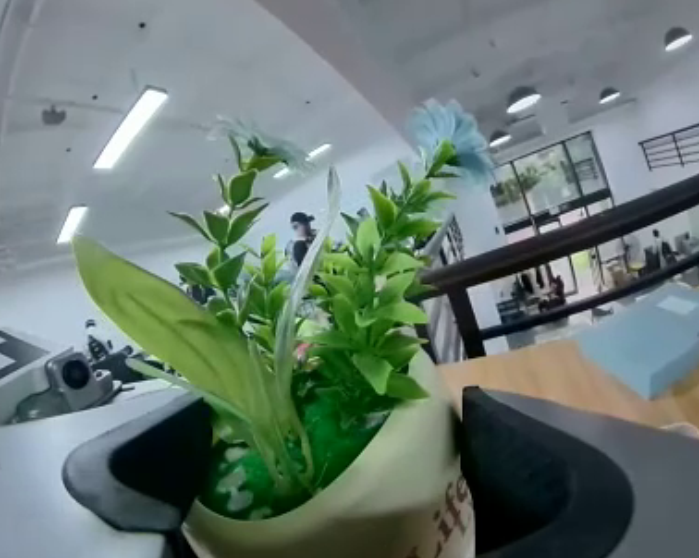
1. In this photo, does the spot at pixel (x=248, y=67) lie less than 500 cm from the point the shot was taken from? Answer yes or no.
Yes.
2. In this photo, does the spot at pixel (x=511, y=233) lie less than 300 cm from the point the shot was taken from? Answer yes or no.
No.
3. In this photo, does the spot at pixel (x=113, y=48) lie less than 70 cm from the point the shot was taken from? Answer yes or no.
No.
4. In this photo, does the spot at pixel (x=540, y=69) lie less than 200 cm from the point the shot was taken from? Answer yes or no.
No.
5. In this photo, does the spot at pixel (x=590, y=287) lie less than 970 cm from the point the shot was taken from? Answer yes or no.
Yes.
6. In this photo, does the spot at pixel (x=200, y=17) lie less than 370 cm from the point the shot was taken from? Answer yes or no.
Yes.
